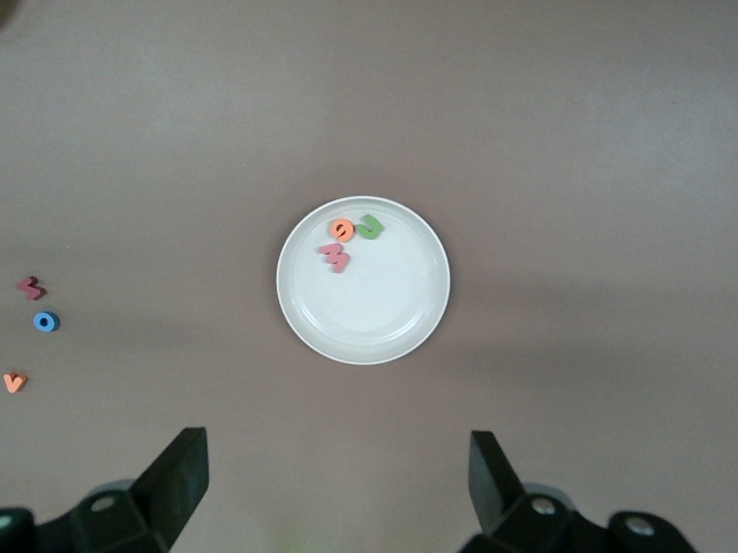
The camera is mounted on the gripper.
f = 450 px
**Question:** In three-dimensional space, how far apart are the spot at pixel column 43, row 211 and the beige plate at column 370, row 312? In centimetres, please.
**Answer:** 40.6 centimeters

**Question:** Straight-line distance, the spot at pixel column 565, row 331 to the spot at pixel column 533, row 402? In centimetres, please.
**Answer:** 10.1 centimeters

**Question:** Estimate the true distance between the spot at pixel column 276, row 130 and the spot at pixel column 647, row 165. In centimetres, please.
**Answer:** 42.1 centimeters

**Question:** Could you check if the spot at pixel column 43, row 211 is closer to the camera than 100 centimeters?
**Answer:** Yep

**Question:** What is the depth value of the beige plate at column 370, row 312? In centimetres, please.
**Answer:** 54.1 centimeters

**Question:** Distance of the spot at pixel column 276, row 130 from the lens? In centimetres, please.
**Answer:** 49.9 centimeters

**Question:** For this image, determine the depth of the spot at pixel column 533, row 402. In centimetres, please.
**Answer:** 56.7 centimeters

